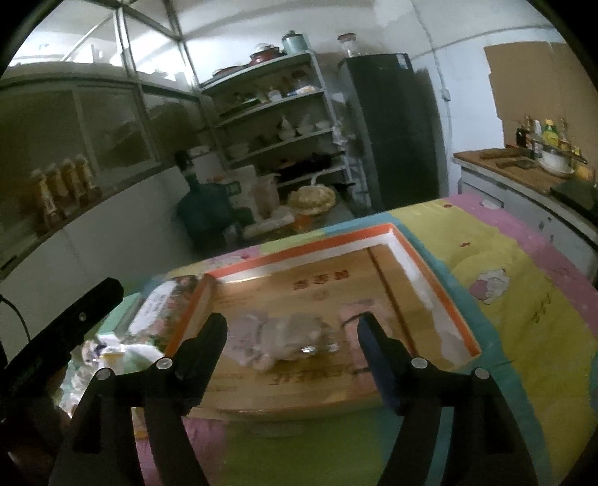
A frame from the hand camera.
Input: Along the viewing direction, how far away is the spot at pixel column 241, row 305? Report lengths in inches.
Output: 12.1 in
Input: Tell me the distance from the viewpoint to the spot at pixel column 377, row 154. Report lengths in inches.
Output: 63.1 in
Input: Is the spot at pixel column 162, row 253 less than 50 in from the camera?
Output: Yes
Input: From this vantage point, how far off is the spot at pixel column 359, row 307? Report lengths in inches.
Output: 9.4 in
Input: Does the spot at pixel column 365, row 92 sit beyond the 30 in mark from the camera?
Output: Yes
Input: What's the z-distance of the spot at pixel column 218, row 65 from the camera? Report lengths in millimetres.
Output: 1603 mm
